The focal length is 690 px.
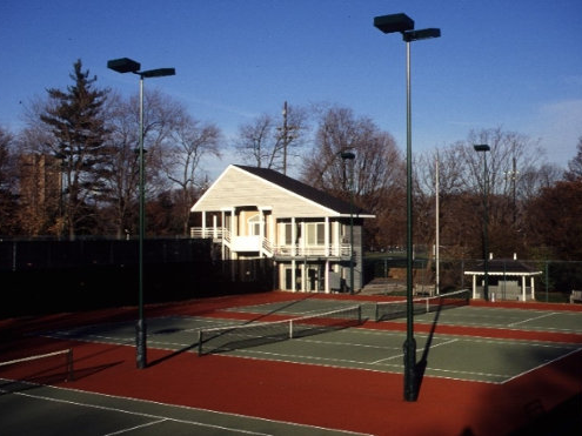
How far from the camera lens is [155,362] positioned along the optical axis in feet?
63.7

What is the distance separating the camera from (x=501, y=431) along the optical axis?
12226 mm

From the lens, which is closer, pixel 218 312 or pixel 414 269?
pixel 218 312

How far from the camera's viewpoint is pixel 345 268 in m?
48.6

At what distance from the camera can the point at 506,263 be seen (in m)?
44.5

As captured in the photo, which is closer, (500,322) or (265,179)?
(500,322)

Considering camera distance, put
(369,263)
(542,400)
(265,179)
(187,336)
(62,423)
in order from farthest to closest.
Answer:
(369,263) → (265,179) → (187,336) → (542,400) → (62,423)

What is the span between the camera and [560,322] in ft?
100

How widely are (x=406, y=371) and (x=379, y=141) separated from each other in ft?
202

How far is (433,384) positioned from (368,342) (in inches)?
294

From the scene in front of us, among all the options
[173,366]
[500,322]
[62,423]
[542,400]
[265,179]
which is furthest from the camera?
[265,179]

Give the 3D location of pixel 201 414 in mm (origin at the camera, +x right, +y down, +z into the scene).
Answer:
(-1752, 3850, 13489)

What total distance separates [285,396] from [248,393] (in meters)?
0.88

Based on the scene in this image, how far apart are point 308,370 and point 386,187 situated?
58.8 m

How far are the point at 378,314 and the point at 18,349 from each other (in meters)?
15.6

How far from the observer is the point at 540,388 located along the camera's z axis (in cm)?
1616

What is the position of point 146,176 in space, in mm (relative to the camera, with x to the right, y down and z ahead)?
(-12465, -3546, 59212)

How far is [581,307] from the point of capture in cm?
3719

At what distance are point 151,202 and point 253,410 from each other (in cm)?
5785

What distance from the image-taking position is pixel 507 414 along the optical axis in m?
13.6

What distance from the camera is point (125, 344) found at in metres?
22.9

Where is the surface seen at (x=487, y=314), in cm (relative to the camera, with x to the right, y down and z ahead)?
(961, 472, 3391)

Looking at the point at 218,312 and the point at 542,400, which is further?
the point at 218,312
